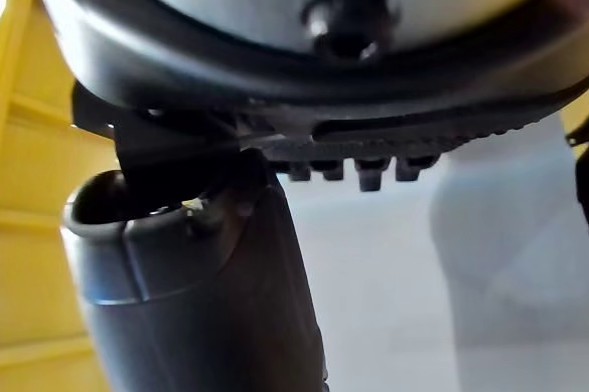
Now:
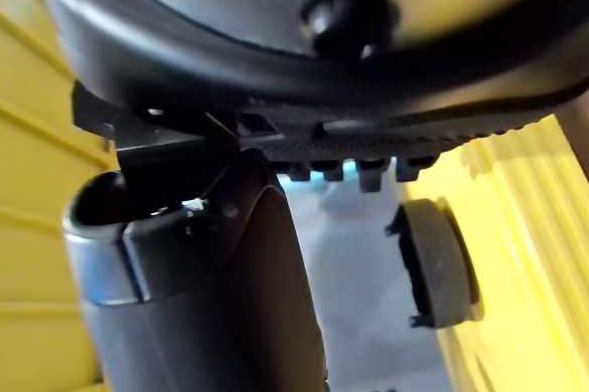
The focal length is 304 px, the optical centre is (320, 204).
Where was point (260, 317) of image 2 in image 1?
on the gripper
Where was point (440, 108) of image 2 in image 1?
on the gripper
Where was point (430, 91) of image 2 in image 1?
on the gripper
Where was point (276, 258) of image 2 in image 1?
on the gripper
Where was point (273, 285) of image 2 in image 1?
on the gripper
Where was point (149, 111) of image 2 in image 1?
on the gripper
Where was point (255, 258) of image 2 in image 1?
on the gripper
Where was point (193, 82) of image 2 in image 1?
on the gripper
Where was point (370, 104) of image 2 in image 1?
on the gripper
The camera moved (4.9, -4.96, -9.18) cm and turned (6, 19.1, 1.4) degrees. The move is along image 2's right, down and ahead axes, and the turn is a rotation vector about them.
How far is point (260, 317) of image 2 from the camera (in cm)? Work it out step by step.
Same point in image 1: it moves with the camera, so can't triangulate
Depth by eye ≈ 6.5 cm
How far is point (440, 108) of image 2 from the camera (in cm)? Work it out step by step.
Same point in image 1: it moves with the camera, so can't triangulate
Depth by eye ≈ 6.4 cm
